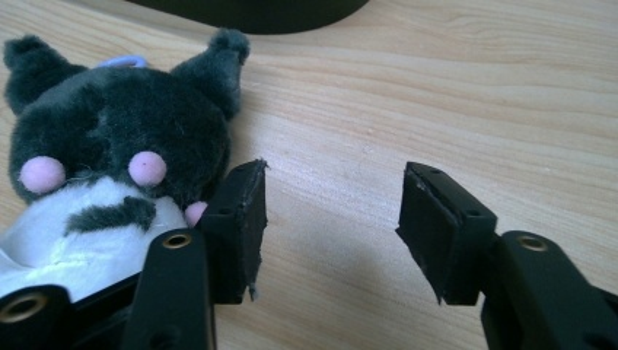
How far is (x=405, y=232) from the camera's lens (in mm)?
99

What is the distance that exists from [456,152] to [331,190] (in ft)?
0.207

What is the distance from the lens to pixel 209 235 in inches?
2.78

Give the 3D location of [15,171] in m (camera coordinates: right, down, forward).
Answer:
(-0.087, -0.001, 0.093)

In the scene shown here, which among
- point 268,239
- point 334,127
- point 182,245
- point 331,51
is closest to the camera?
point 182,245

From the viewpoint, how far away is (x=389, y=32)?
184 millimetres

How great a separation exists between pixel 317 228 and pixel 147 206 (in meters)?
0.066

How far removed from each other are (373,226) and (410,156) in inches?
1.55

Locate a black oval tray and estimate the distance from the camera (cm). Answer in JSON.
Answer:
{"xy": [255, 15], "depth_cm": 17.1}

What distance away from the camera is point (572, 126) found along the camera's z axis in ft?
0.513

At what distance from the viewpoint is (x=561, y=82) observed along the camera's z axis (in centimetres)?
16.9

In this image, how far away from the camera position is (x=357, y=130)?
153 millimetres

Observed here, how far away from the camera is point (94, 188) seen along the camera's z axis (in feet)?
0.290

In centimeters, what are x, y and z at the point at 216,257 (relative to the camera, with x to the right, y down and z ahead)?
(-2.1, 1.9, 7.2)

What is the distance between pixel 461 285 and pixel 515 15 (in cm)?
19.4

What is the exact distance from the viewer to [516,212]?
0.136 metres

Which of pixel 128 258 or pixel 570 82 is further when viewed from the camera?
pixel 570 82

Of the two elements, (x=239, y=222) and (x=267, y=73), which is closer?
(x=239, y=222)
